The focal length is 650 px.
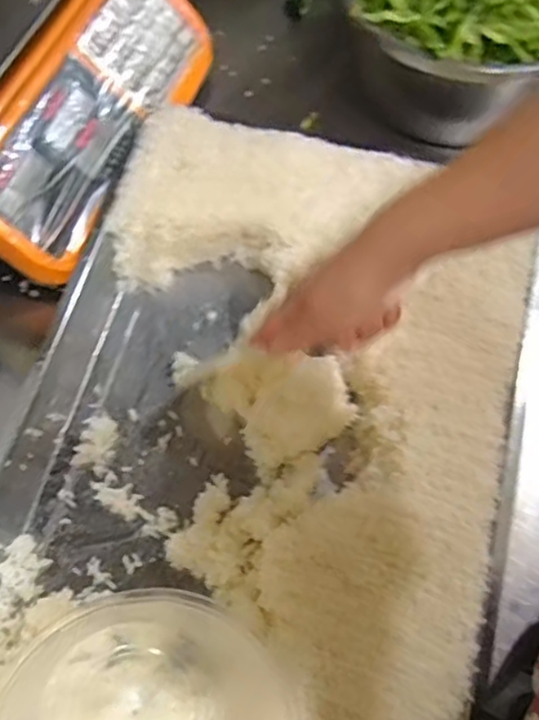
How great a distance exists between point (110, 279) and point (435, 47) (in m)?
0.349

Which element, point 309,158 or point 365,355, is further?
point 309,158

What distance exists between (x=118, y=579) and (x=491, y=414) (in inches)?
12.76

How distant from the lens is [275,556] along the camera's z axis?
45.0cm

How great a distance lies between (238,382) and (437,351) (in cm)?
16.6

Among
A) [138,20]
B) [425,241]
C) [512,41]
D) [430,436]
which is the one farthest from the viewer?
[138,20]

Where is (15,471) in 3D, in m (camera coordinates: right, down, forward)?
(-0.199, 0.092, 0.501)

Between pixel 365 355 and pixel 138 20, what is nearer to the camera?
pixel 365 355

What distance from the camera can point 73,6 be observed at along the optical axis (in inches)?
26.43

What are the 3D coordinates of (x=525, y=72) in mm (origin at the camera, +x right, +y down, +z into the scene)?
(220, -236, 614)

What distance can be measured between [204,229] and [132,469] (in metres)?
0.229

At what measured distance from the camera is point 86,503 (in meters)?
0.524

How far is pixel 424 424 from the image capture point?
512 millimetres

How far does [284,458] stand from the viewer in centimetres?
52.5

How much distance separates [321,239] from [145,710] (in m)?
0.403

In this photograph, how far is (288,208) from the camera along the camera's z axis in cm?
62.7

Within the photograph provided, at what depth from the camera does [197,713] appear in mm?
396

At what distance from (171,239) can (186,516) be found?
252 millimetres

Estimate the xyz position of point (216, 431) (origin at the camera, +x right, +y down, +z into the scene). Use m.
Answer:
(-0.044, 0.067, 0.550)

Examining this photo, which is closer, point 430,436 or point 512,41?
point 430,436

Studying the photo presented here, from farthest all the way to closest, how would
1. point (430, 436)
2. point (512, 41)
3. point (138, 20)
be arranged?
point (138, 20) → point (512, 41) → point (430, 436)

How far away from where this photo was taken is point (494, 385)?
529 mm

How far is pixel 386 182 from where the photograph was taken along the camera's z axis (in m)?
0.623
